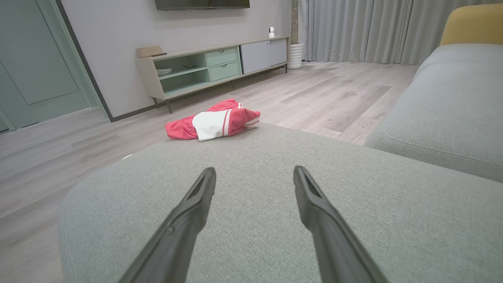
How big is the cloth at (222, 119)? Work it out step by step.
Physical size ≈ 20.1 cm
Opposite edges: (176, 139), (248, 109)
Size in the image = √((248 − 176)² + (139 − 109)²) = 78 px
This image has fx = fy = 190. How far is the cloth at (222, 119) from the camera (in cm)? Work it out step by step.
Depth = focal length × physical size ÷ size in the image = 190 × 20.1 ÷ 78 = 49.0 cm
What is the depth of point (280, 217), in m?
0.24
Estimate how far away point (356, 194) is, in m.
0.26
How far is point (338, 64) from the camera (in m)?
3.21
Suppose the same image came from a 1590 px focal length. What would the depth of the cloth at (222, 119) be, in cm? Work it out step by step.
Depth = focal length × physical size ÷ size in the image = 1590 × 20.1 ÷ 78 = 409.7 cm
